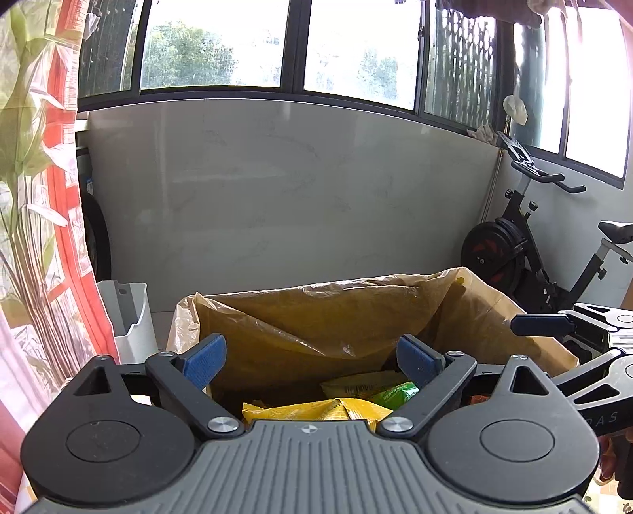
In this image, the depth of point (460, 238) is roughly 69.9 in.
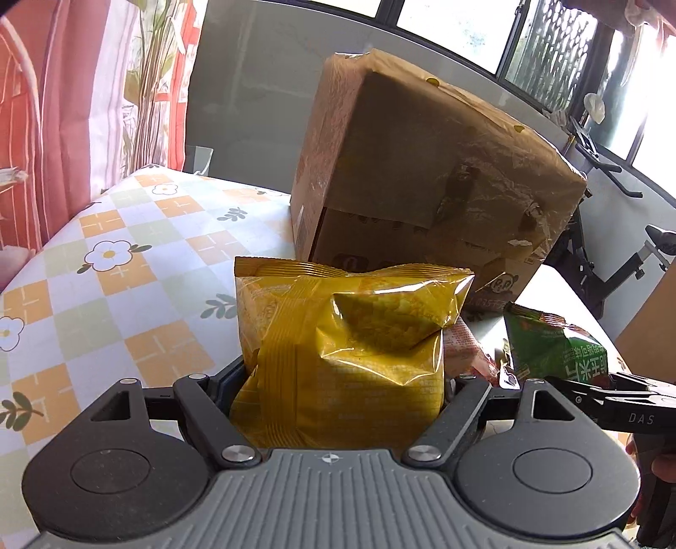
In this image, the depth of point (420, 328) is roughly 4.1 in.
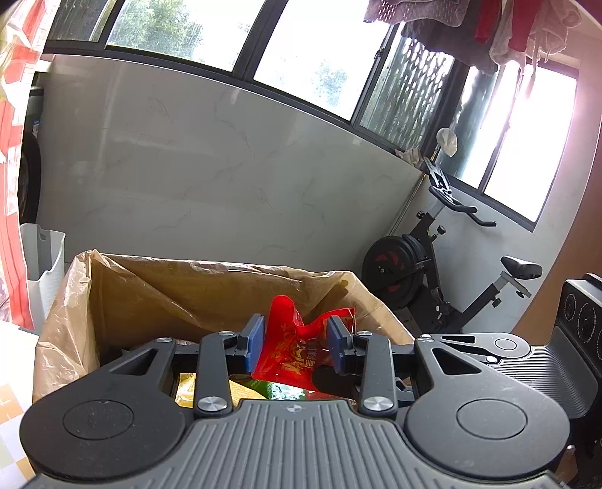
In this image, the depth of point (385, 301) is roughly 67.2 in.
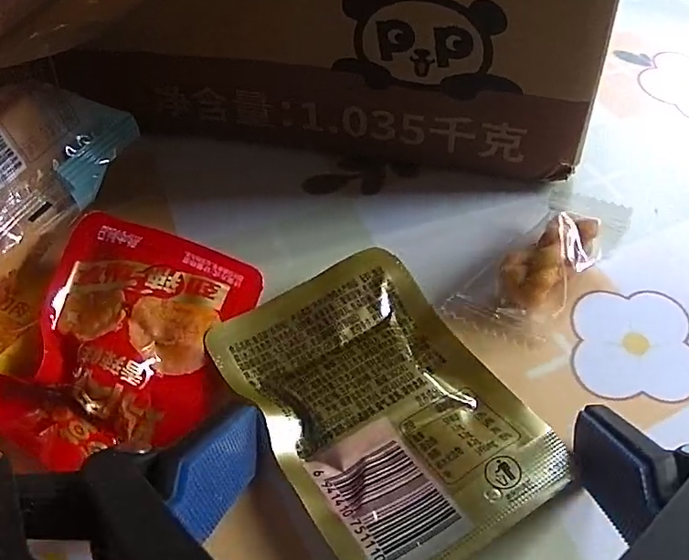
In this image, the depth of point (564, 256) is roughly 7.5 in.
